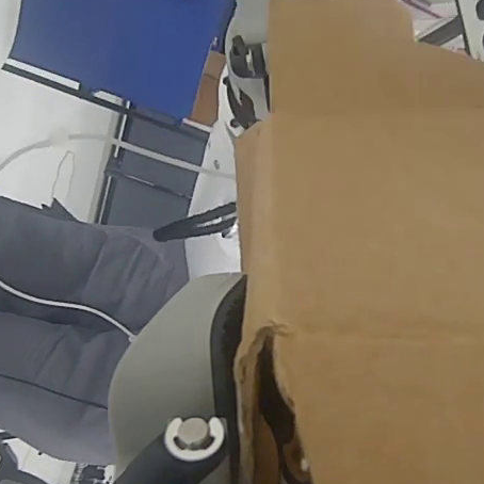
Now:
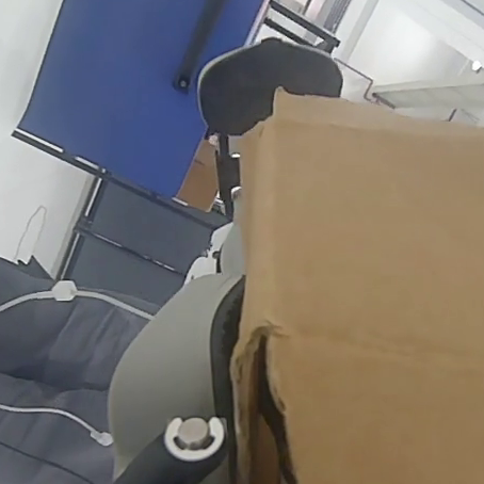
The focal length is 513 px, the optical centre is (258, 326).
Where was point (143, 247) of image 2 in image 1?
[175, 183]
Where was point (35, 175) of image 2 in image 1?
[60, 117]
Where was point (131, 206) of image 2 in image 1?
[158, 140]
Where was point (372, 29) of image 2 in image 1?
out of view
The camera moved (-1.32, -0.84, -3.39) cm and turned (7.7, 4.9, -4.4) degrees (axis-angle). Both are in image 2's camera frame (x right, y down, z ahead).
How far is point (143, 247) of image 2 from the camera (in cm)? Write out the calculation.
In image 1: (175, 183)
Lens distortion: small
Without the rotation = (175, 183) rotated by (-7.7, -4.9, 4.4) degrees = (141, 246)
Disparity in x = 141 − 143 = -2 px, too small to triangulate
Estimated depth ≈ 412.8 cm
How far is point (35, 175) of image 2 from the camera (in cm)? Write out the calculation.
In image 1: (60, 117)
Lens distortion: small
Without the rotation = (60, 117) rotated by (-7.7, -4.9, 4.4) degrees = (33, 172)
Disparity in y = 172 − 175 = -3 px, too small to triangulate
Estimated depth ≈ 311.0 cm
